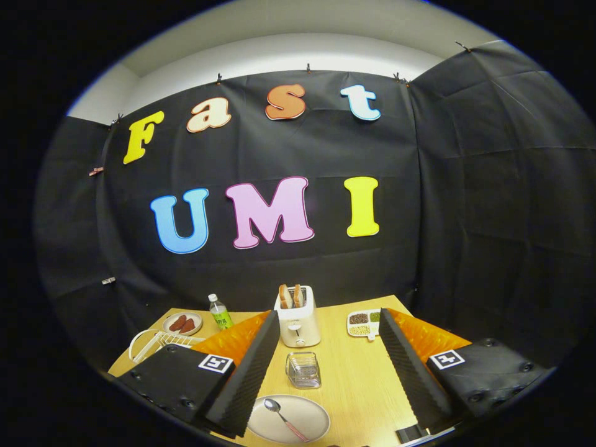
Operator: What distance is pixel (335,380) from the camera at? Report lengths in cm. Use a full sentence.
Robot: From the viewpoint of this photo, pixel (335,380) is 36.9 cm away.
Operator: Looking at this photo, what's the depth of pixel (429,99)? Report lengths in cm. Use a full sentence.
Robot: Pixel (429,99) lies at roughly 71.6 cm from the camera.
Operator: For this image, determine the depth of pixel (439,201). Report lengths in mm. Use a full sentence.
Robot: Pixel (439,201) lies at roughly 799 mm from the camera.
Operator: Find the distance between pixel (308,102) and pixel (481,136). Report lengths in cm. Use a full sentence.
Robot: distance from pixel (308,102) to pixel (481,136) is roughly 82.6 cm
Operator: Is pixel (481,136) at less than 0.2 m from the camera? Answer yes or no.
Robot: no
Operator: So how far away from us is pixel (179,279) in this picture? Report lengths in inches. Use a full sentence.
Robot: From the viewpoint of this photo, pixel (179,279) is 34.1 in away.
